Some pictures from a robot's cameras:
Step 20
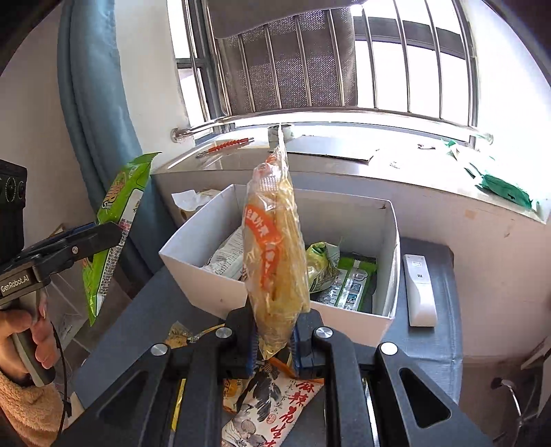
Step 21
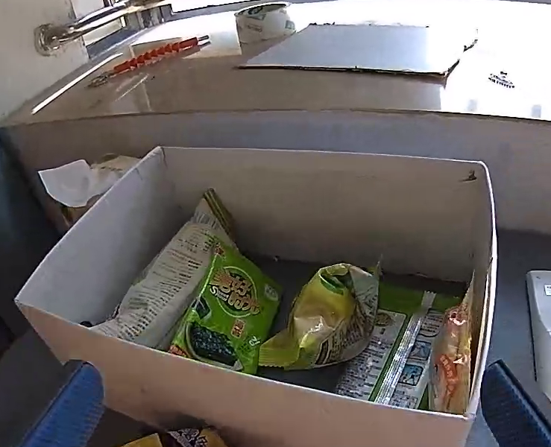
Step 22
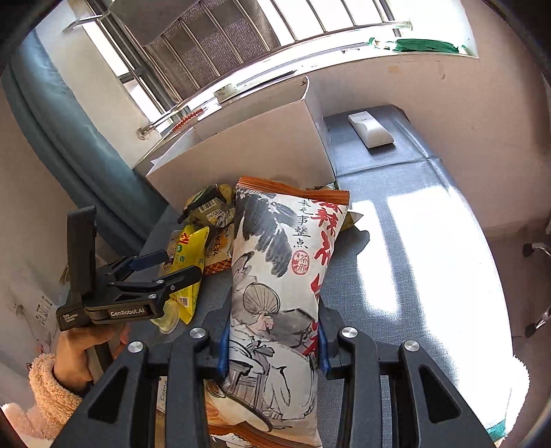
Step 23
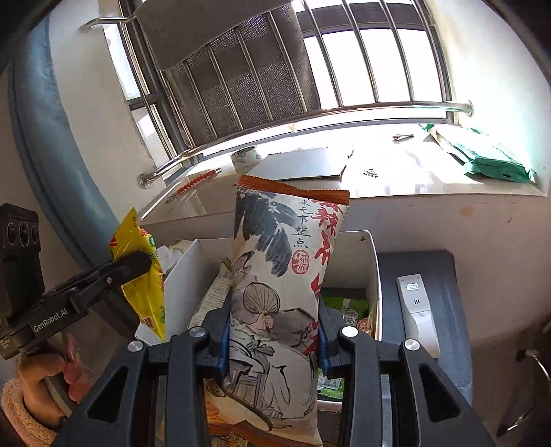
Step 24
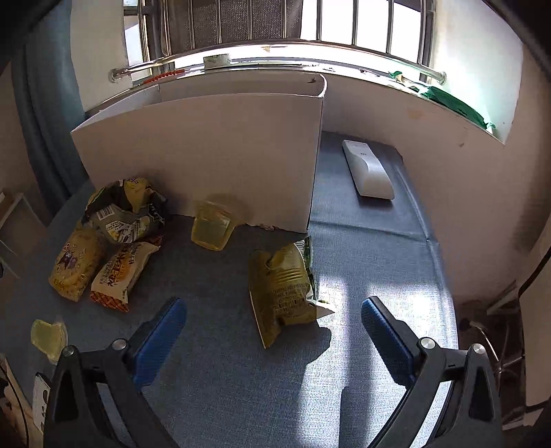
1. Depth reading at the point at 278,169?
14.5 centimetres
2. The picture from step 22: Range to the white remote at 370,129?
26.7 centimetres
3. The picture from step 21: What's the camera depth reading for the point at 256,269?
39.0 centimetres
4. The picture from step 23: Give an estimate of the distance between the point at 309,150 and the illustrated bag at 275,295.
56.4 centimetres
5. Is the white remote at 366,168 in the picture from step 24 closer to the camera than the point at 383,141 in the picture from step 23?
yes
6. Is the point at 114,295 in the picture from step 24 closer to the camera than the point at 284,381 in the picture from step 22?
no
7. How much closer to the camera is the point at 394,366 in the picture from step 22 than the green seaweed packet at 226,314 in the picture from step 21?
28.6 centimetres
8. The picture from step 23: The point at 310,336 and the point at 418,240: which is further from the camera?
the point at 418,240
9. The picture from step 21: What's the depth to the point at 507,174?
38.1 centimetres
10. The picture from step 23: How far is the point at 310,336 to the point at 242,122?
81.5 centimetres
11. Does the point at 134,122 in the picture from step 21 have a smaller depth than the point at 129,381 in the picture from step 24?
no
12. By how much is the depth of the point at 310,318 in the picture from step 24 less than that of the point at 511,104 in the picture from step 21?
24.2 centimetres
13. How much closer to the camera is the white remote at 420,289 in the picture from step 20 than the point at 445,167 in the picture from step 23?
4.9 centimetres
